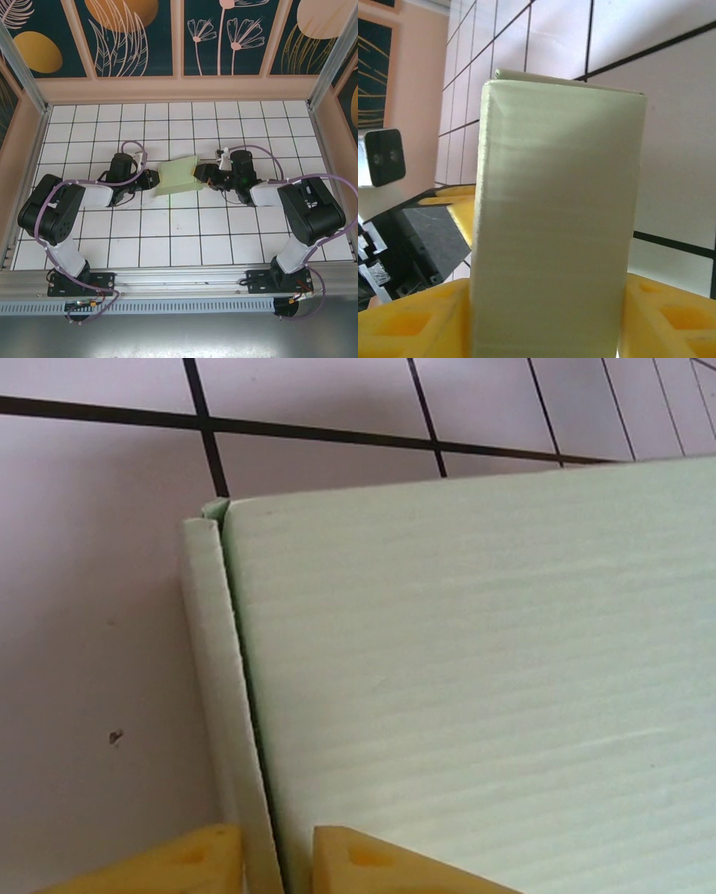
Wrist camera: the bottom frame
**How far must you still advance to be level with the paper box at column 518, row 724?**
0.023 m

**Horizontal alignment with the paper box at column 518, row 724 requires moving which way, left or right?**
Right

